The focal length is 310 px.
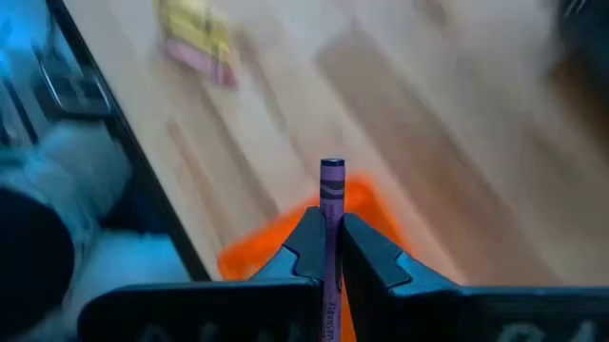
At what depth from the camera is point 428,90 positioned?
19.8 cm

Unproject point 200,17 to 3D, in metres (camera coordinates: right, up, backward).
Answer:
(-0.095, 0.133, -0.265)

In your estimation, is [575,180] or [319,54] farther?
[319,54]

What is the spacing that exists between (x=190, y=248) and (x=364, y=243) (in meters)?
0.244

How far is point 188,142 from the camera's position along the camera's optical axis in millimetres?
277

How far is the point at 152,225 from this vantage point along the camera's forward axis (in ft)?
0.991

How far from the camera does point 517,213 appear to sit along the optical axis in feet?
0.602

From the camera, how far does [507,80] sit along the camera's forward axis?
0.181 meters

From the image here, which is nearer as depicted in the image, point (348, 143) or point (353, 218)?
point (353, 218)

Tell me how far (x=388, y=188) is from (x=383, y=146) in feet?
0.094

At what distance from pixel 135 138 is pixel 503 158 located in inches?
12.31

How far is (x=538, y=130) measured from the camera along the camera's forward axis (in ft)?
0.580

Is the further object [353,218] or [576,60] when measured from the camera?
[576,60]

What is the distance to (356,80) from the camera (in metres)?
0.216

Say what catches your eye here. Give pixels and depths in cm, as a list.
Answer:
- purple crayon (331, 199): 9.8 cm

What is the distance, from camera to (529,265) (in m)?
0.182

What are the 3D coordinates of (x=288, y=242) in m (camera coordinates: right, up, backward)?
(-0.005, -0.018, -0.078)

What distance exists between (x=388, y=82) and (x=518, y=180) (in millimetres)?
100
